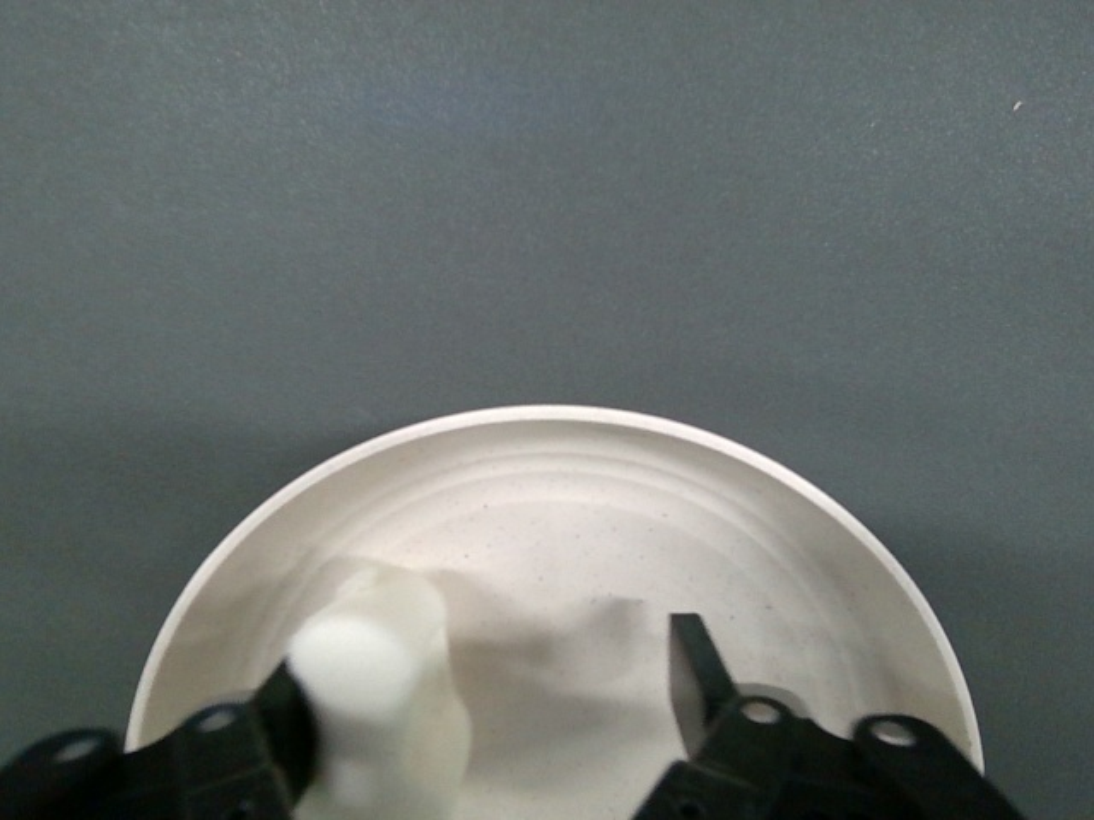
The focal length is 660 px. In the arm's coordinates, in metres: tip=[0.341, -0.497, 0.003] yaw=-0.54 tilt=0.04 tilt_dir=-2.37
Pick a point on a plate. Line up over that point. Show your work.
Plate: at (564, 431)
Going straight down, the gripper lands at: (513, 649)
Offset right in the image ≈ 0.014 m
Offset up in the image ≈ 0.058 m
Image right, in the arm's axes = (cos(yaw), sin(yaw)) = (cos(-0.54), sin(-0.54)) = (0.858, -0.514)
Image up, in the arm's axes = (-sin(yaw), cos(yaw)) = (0.514, 0.858)
Move = offset right × image right + offset up × image up = 0.014 × (0.858, -0.514) + 0.058 × (0.514, 0.858) = (0.042, 0.043) m
Goal = tip + move = (0.341, -0.497) + (0.042, 0.043) = (0.383, -0.454) m
Distance to move = √(0.042² + 0.043²) = 0.060 m
Lined up to begin with (within 0.02 m)? 0.060 ≥ 0.02, so no
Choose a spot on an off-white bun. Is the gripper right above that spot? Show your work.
Off-white bun: at (380, 692)
Going straight down, the gripper lands at: (513, 649)
Offset right in the image ≈ -0.023 m
Offset up in the image ≈ 0.013 m (measured parallel to the ground, though from here the point appears below the landing spot)
Image right, in the arm's axes = (cos(yaw), sin(yaw)) = (cos(-0.54), sin(-0.54)) = (0.858, -0.514)
Image up, in the arm's axes = (-sin(yaw), cos(yaw)) = (0.514, 0.858)
Move = offset right × image right + offset up × image up = -0.023 × (0.858, -0.514) + 0.013 × (0.514, 0.858) = (-0.013, 0.023) m
Goal = tip + move = (0.341, -0.497) + (-0.013, 0.023) = (0.328, -0.474) m
Distance to move = √((-0.013)² + 0.023²) = 0.026 m
Lined up (within 0.02 m)? 0.026 ≥ 0.02, so no
